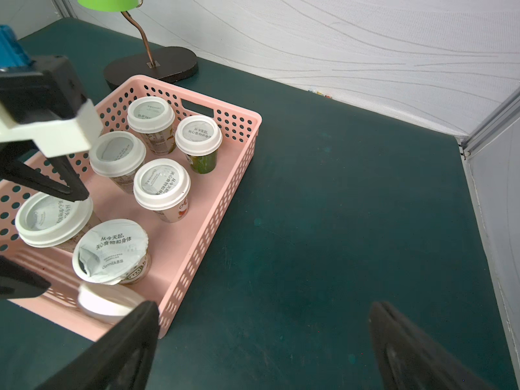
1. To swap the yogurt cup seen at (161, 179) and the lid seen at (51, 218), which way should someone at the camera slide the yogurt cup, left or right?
left
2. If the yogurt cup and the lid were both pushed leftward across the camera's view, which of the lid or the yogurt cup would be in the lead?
the lid
